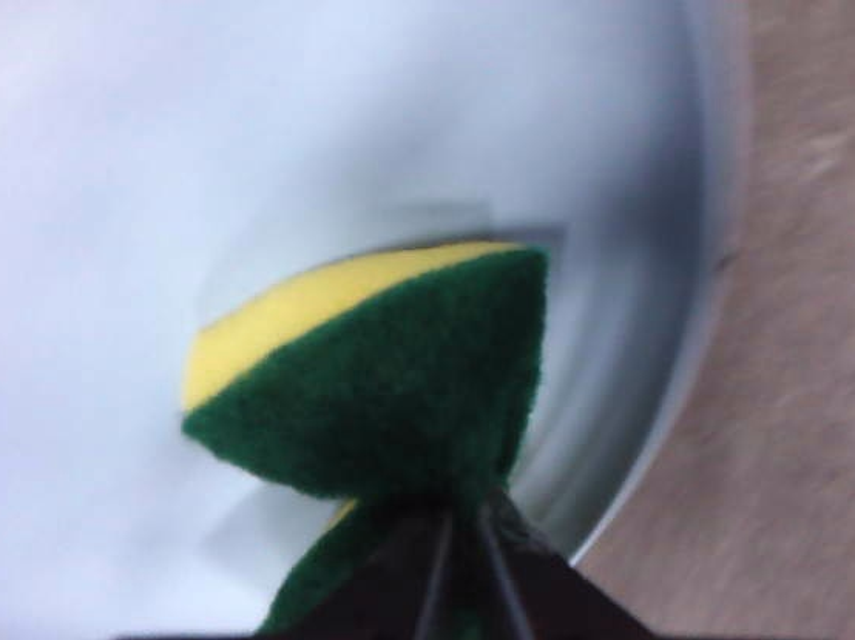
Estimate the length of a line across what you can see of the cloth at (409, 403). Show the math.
True size ≈ 7.0 cm
Endpoints: (242, 470), (541, 352)
Size in pixels = √((541 − 242)² + (470 − 352)²) = 321 px
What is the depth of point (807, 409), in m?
0.219
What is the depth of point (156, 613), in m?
0.170
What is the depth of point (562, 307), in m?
0.189
